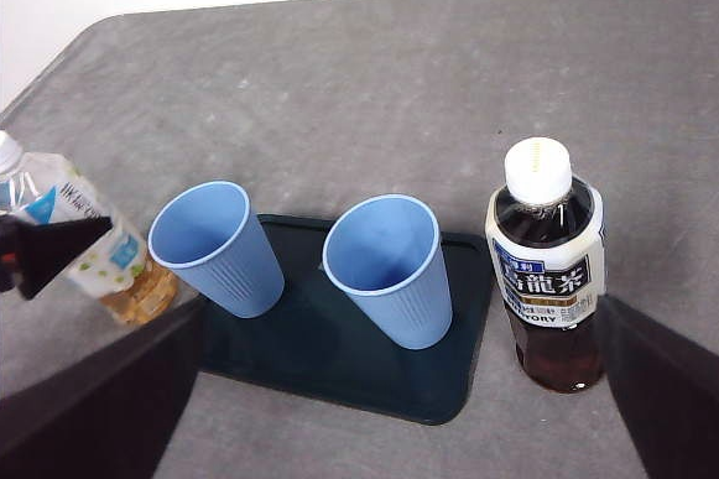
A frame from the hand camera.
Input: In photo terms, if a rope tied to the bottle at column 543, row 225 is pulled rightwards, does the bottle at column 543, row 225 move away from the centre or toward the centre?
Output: Away from the centre
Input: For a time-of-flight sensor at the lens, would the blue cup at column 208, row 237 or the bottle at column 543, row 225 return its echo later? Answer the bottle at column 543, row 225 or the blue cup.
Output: The blue cup
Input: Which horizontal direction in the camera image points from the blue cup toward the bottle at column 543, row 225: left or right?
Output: Right
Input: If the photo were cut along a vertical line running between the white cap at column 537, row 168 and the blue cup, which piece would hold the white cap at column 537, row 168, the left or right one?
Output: Right
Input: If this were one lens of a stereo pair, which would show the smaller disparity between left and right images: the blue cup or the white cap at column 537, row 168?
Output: The blue cup
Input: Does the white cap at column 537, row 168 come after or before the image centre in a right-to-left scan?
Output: Before
